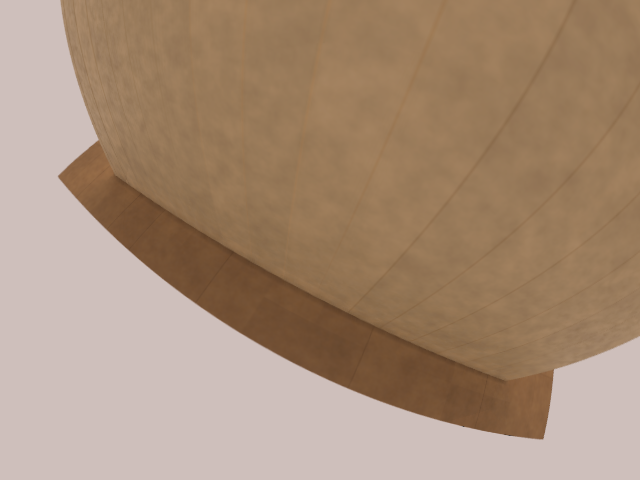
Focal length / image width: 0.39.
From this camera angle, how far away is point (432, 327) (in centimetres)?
157.1

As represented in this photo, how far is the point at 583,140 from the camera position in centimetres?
39.9

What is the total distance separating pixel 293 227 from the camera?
1.406 m

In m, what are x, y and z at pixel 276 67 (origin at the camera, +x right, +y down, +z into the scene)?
(-0.151, -0.600, 0.720)

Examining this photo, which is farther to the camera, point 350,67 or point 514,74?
point 350,67

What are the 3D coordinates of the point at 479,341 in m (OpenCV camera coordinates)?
(1.145, 0.729, 1.445)

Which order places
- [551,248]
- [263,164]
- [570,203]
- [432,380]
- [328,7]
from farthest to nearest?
1. [432,380]
2. [263,164]
3. [551,248]
4. [570,203]
5. [328,7]

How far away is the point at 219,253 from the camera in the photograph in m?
2.052

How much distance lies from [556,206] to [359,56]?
826 mm

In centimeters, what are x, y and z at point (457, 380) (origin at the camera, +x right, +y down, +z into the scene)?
(123.4, 126.1, 176.8)

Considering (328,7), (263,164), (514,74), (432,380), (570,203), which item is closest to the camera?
(514,74)

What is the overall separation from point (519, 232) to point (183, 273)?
7.381ft

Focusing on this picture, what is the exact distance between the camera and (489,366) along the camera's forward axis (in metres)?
1.681

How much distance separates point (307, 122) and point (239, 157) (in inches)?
18.39

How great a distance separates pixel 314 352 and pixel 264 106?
5.391 feet

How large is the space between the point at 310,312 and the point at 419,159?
58.71 inches

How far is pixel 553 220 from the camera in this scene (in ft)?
2.074

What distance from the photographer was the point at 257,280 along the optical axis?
6.531 ft

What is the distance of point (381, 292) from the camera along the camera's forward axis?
4.959 feet

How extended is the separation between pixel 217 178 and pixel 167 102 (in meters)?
0.554

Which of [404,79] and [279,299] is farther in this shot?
[279,299]

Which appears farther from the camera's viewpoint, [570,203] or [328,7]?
[570,203]

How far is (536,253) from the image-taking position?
2.507 ft
